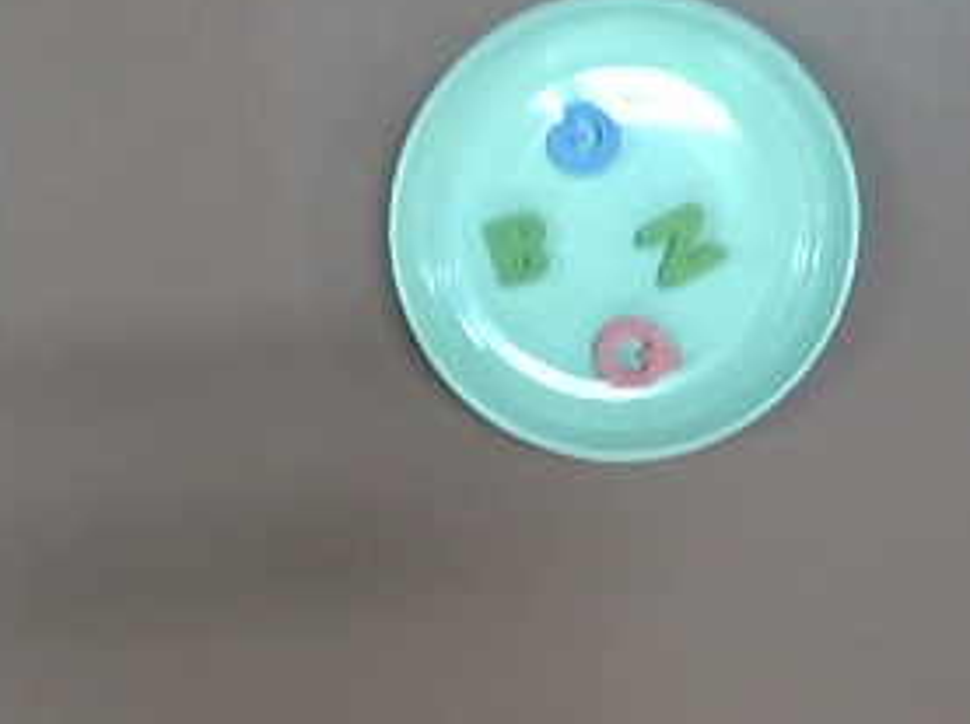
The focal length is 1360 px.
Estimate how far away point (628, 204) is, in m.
0.59
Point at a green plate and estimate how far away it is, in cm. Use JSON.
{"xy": [621, 187], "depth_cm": 59.1}
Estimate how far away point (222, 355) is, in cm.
61.6
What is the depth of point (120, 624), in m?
0.64
